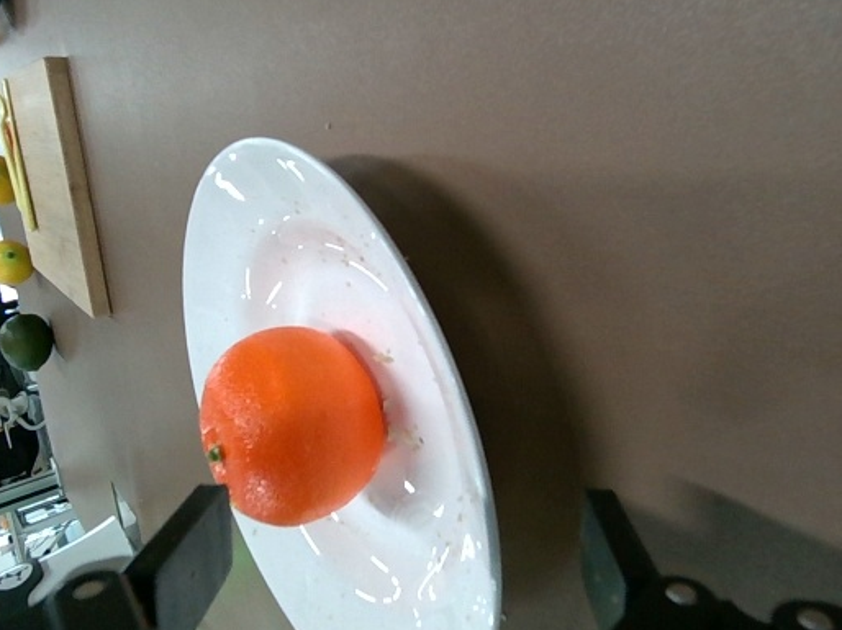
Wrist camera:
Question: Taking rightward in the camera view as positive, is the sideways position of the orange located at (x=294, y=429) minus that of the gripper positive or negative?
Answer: negative

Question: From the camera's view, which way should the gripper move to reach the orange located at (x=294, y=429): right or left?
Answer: left

